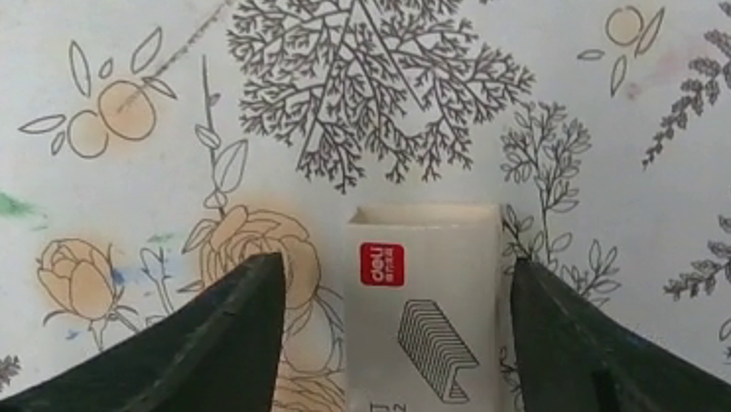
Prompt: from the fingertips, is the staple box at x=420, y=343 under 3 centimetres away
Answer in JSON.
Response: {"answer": true}

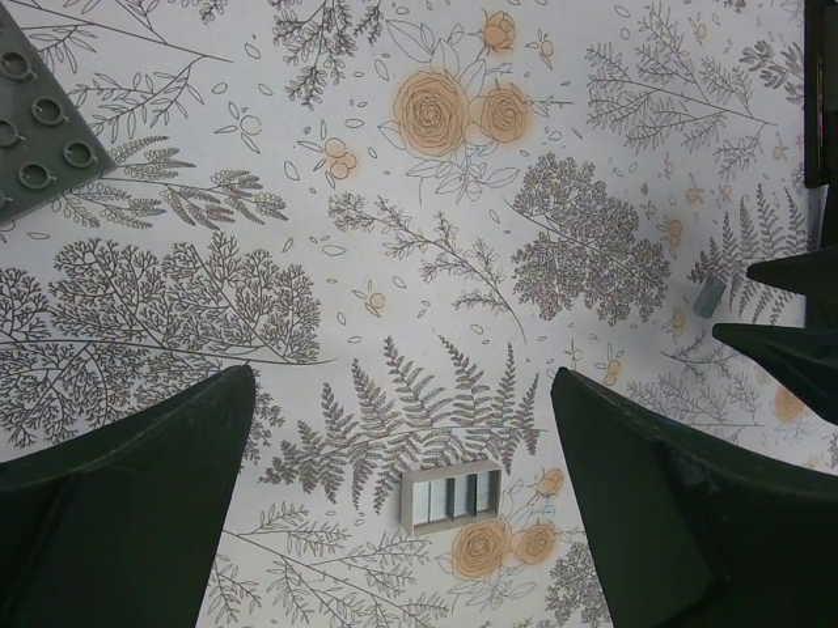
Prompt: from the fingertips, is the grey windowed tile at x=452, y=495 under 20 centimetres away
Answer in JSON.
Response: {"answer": true}

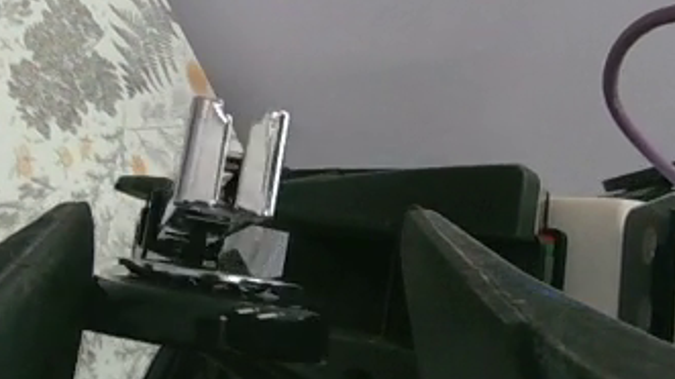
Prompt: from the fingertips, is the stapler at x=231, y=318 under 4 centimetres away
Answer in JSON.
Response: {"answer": true}

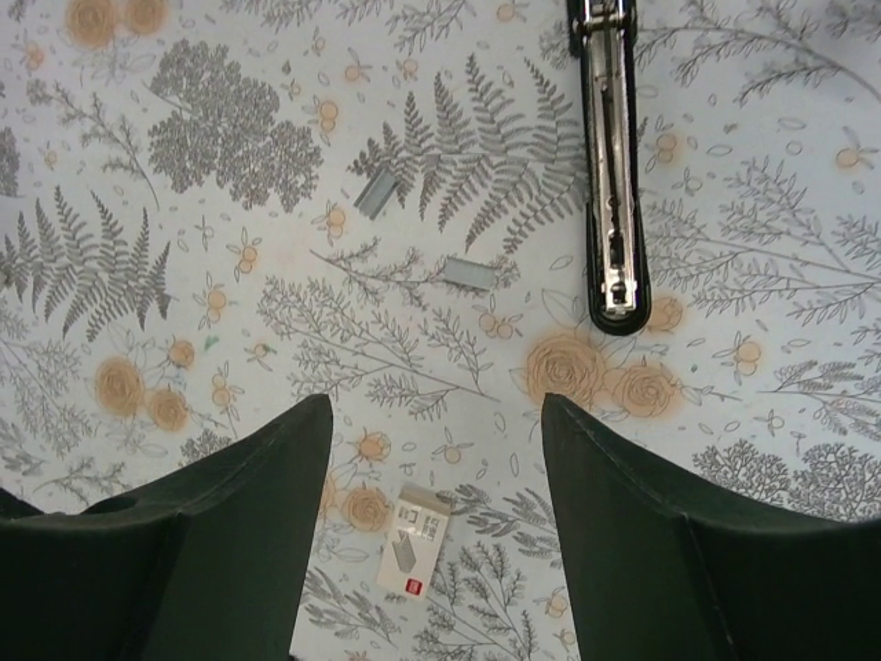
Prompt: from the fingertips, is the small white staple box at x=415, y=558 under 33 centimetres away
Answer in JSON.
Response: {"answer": true}

